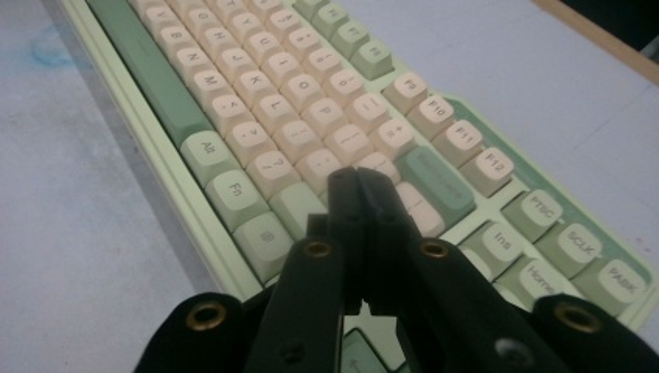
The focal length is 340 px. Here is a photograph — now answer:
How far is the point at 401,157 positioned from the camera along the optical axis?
0.15 m

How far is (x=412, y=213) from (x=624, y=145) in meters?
0.21

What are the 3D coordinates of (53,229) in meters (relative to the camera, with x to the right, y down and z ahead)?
(-0.113, 0.017, 0.138)

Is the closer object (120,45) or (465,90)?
(120,45)

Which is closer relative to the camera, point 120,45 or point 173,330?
point 173,330

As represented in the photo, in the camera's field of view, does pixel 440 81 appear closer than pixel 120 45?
No

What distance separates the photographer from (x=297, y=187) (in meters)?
0.14

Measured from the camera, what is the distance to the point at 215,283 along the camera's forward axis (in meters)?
0.14

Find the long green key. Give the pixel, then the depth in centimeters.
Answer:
(434, 185), 14.3 centimeters

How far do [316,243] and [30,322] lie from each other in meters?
0.12

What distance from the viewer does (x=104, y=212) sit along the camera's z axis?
0.15m

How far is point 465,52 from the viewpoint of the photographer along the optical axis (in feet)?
0.88

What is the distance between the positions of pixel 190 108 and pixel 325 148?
63 millimetres

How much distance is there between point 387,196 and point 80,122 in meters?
0.17

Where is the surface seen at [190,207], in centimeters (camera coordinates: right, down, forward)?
(-5.4, 0.8, 13.3)

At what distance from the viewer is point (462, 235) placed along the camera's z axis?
0.14 m

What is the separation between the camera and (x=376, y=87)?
0.586 feet

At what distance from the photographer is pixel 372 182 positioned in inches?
3.86
